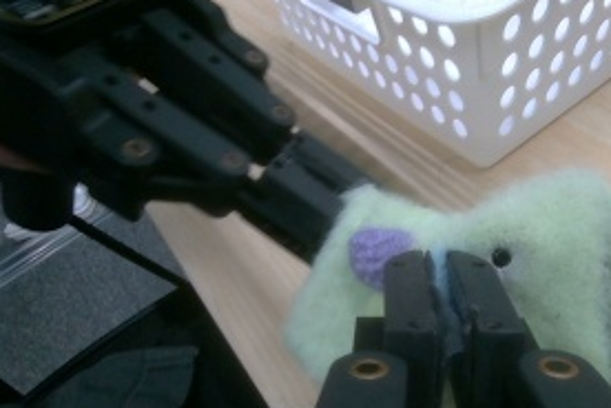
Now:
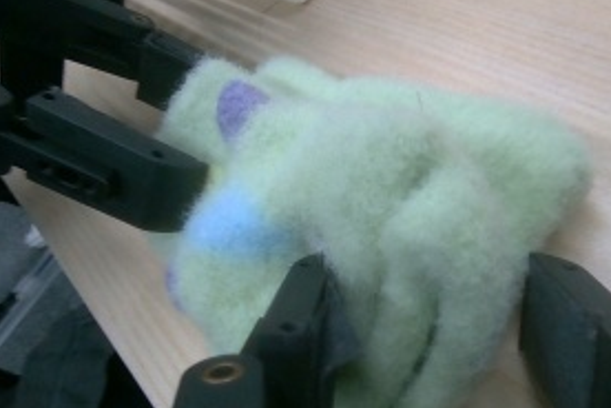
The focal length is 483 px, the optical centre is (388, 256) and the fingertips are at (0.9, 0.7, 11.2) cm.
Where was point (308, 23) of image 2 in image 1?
[486, 184]
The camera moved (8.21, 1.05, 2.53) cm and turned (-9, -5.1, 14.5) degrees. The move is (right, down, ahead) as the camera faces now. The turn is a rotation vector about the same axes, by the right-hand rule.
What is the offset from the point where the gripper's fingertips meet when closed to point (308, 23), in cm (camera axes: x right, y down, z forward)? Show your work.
Same point in image 1: (486, 184)
Lens distortion: small
Without the rotation = (486, 184) rotated by (9, 5.1, -14.5) degrees = (504, 73)
Parallax in x = 504 - 308 = 196 px
Pixels from centre = 504 - 388 = 116 px
Depth = (focal length × move right - pixels from centre × move ahead) / parallax = (483 × 8.21 - 116 × 2.53) / 196 = (3965.43 - 293.48) / 196 = 3671.95 / 196 = 18.7 cm
Right of the camera = (x - centre x) × depth / focal length = (308 - 388) × 18.7 / 483 = -3.1 cm
Down from the camera = (y - centre y) × depth / focal length = (23 - 256) × 18.7 / 483 = -9.0 cm
Offset = (right, down, depth) - fingertips = (-3.1, -9.0, 18.7) - (0.9, 0.7, 11.2) = (-4.0, -9.7, 7.5) cm
Between the fingers? no
